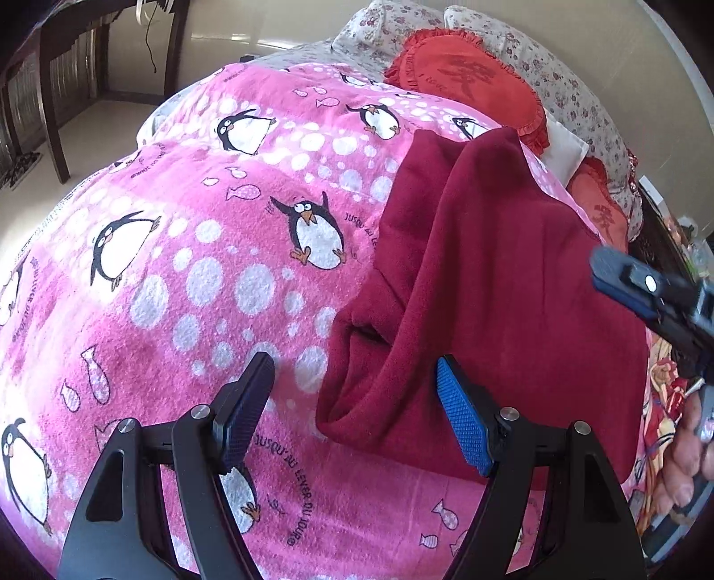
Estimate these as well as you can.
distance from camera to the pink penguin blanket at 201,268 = 0.11 m
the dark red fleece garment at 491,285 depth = 0.14 m
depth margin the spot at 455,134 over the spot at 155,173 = 0.08 m
